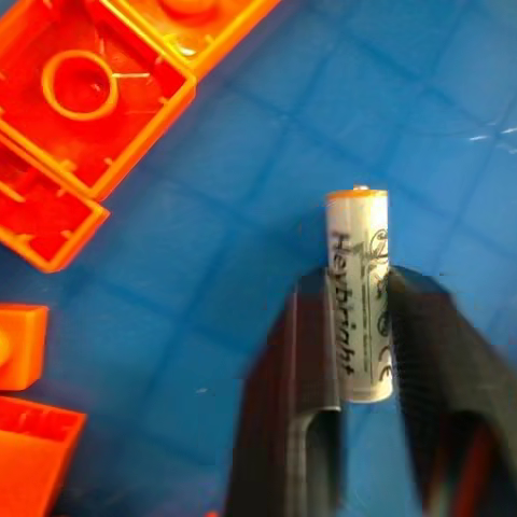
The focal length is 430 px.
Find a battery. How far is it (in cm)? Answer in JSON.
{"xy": [361, 293], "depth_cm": 9.3}
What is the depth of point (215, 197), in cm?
10.5
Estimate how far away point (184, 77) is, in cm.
8.2
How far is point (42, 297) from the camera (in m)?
0.096
